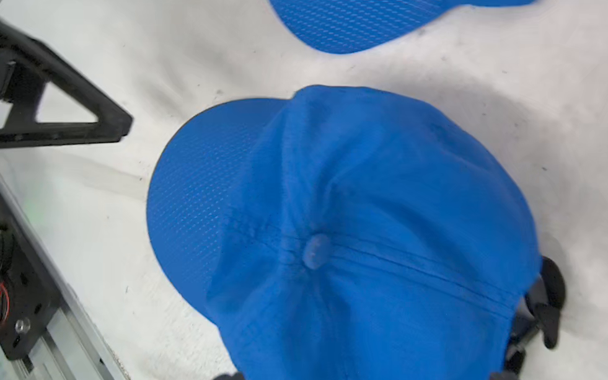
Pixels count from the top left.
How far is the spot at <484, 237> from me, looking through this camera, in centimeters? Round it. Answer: 18 centimeters
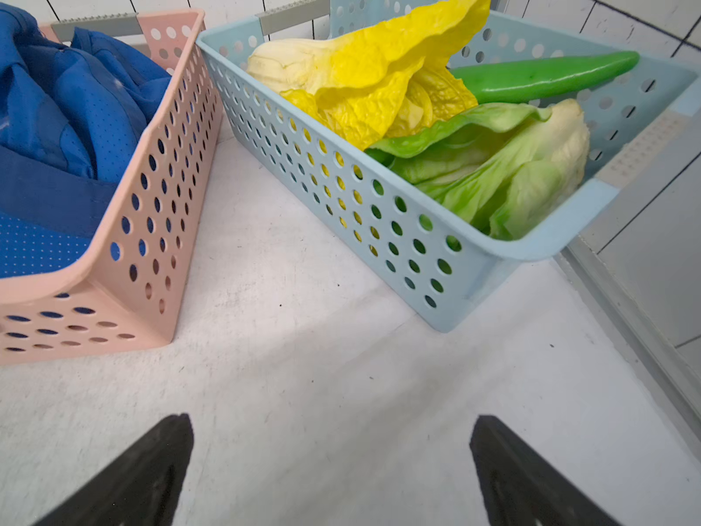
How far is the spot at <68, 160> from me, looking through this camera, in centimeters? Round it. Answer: 15 centimeters
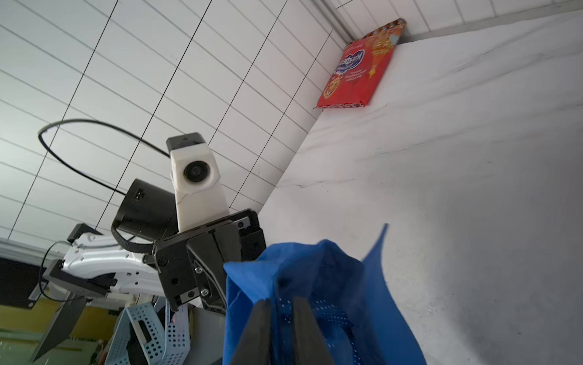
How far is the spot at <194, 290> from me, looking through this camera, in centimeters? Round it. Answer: 20 centimeters
